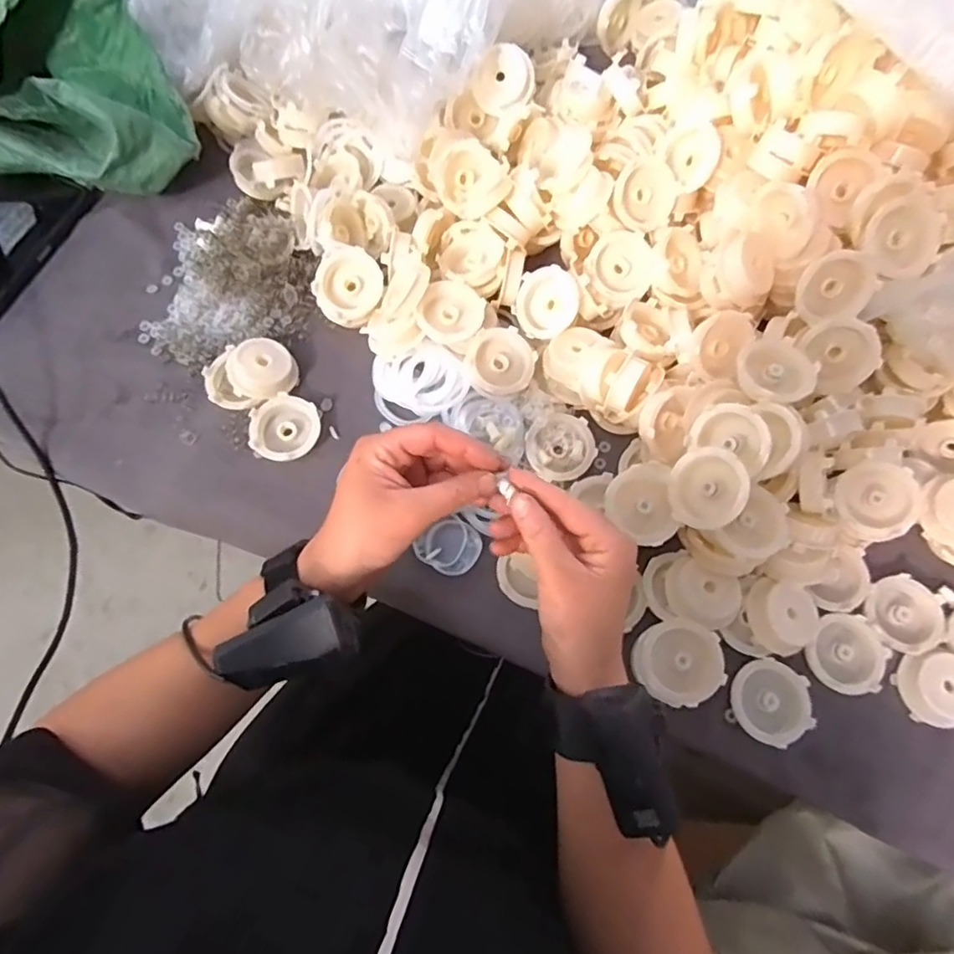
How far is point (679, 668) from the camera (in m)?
0.392
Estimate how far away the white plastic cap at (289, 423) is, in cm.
46.6
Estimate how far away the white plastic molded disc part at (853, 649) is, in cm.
41.8
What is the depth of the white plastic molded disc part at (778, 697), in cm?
40.4
